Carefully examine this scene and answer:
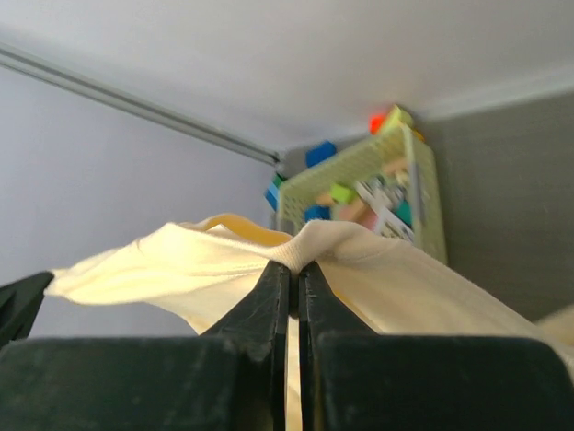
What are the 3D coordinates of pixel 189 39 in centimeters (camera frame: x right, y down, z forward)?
(-13.4, -24.4, 55.5)

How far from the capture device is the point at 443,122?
604mm

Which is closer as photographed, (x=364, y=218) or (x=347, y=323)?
(x=347, y=323)

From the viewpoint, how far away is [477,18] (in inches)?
16.09

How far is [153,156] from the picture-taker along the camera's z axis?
0.824 meters

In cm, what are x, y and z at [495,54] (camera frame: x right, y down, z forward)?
(24.7, -19.0, 45.8)

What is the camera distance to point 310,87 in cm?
62.6

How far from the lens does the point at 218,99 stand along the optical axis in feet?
2.419

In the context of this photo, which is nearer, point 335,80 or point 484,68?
point 484,68

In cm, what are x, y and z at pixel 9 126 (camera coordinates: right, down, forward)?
(-46.6, -14.9, 68.4)

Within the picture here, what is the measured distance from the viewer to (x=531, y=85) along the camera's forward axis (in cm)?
49.6

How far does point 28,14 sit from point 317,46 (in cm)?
41.2

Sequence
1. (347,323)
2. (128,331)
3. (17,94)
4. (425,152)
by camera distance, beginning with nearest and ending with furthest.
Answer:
(347,323) < (425,152) < (17,94) < (128,331)

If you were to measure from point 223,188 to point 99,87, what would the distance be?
0.316 meters

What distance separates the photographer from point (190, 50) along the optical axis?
22.92 inches

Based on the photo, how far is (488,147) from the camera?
536 millimetres

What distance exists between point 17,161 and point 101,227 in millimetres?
173

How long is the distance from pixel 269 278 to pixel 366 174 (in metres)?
0.596

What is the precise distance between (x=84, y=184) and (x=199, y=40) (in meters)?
0.367

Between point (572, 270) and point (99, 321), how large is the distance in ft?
2.487

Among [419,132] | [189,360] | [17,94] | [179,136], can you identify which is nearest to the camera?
[189,360]

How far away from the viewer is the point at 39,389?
0.104ft

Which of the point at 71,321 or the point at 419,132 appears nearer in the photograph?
the point at 419,132
